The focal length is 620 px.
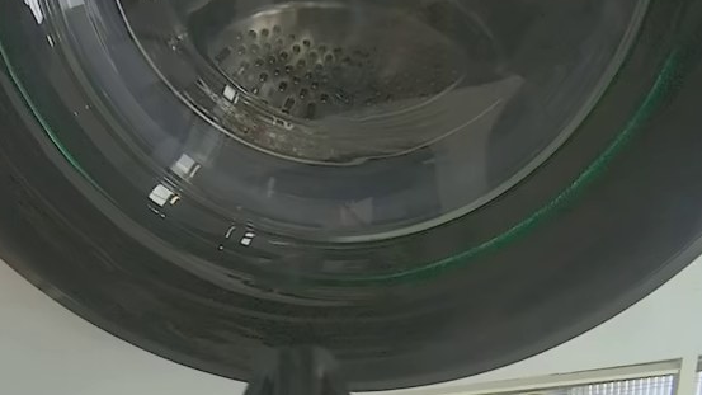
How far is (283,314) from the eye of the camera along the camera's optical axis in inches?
15.82

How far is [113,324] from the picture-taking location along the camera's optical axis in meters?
0.377

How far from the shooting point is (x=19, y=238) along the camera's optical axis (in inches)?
14.57

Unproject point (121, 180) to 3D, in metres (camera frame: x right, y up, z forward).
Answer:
(-0.146, 0.011, 0.391)

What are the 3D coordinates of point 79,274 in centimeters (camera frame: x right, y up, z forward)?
(-17.2, -4.8, 37.7)

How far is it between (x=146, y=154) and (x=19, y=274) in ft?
0.377

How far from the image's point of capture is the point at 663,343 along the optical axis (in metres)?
0.397

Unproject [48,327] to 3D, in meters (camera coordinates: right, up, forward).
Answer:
(-0.225, -0.095, 0.434)

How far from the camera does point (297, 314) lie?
1.320 ft

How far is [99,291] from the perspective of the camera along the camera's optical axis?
37.9 centimetres

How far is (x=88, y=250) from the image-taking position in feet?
1.243

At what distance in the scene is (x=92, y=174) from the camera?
382 millimetres

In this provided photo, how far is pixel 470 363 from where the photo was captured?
1.240ft
